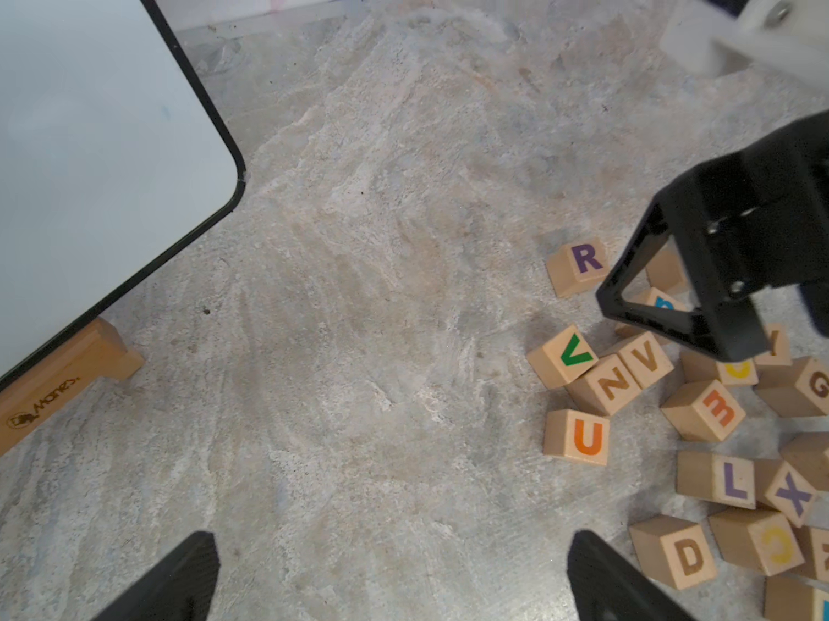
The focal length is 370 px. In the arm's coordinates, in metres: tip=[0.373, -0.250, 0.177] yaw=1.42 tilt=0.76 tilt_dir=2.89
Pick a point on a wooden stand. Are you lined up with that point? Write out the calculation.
Wooden stand: pixel (92, 355)
Where the gripper would land, going straight down: (374, 486)
Offset right in the image ≈ -0.156 m
Offset up in the image ≈ 0.069 m
Image right, in the arm's axes = (cos(yaw), sin(yaw)) = (cos(1.42), sin(1.42)) = (0.150, 0.989)
Image up, in the arm's axes = (-sin(yaw), cos(yaw)) = (-0.989, 0.150)
Move = offset right × image right + offset up × image up = -0.156 × (0.150, 0.989) + 0.069 × (-0.989, 0.150) = (-0.092, -0.144) m
Target = tip + move = (0.373, -0.250) + (-0.092, -0.144) = (0.281, -0.394) m
Length of the move = √((-0.092)² + (-0.144)²) = 0.171 m
Lined up (within 0.02 m)? 0.171 ≥ 0.02, so no
